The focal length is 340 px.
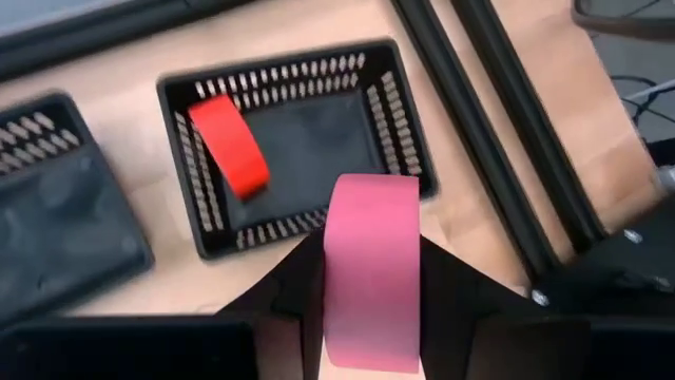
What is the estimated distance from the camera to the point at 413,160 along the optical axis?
242 mm

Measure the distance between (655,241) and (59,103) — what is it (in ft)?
1.447

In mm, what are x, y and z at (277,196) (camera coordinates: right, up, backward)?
(-43, -5, -258)

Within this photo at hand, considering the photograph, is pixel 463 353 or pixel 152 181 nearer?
pixel 463 353

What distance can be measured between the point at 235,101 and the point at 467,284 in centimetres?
21.3

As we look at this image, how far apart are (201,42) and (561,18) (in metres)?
0.338

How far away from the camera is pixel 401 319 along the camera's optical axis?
0.085 meters

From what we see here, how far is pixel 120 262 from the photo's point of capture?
23.0cm

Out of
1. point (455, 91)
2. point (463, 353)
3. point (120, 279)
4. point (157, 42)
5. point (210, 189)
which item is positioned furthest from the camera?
point (455, 91)

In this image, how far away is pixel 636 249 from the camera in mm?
280

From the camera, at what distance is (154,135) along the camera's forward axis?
0.808ft

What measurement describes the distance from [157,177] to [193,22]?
0.122m

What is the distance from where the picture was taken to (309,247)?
3.56 inches

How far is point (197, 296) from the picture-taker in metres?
0.240

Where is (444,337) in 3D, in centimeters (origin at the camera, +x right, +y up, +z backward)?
(2.3, -3.2, -7.3)

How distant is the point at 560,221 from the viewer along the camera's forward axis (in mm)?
298

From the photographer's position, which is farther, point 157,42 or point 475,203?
point 475,203
